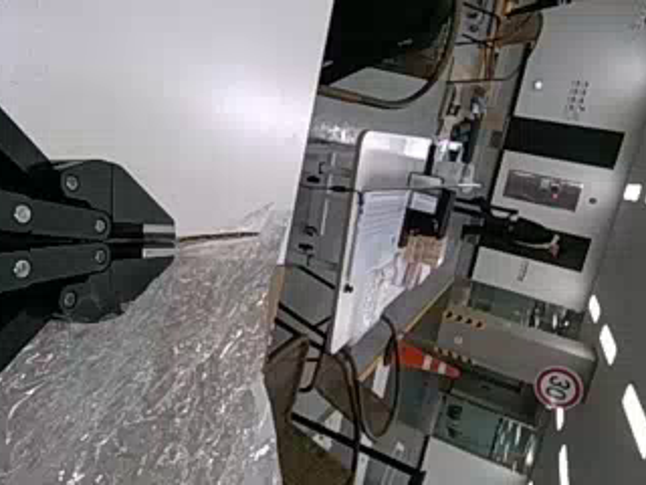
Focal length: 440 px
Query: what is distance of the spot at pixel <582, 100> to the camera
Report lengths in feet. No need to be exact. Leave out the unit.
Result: 26
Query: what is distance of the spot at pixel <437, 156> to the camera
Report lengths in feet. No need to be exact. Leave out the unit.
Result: 5
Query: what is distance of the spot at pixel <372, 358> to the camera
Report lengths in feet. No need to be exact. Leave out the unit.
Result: 16
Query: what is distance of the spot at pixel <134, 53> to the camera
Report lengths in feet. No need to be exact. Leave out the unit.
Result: 1
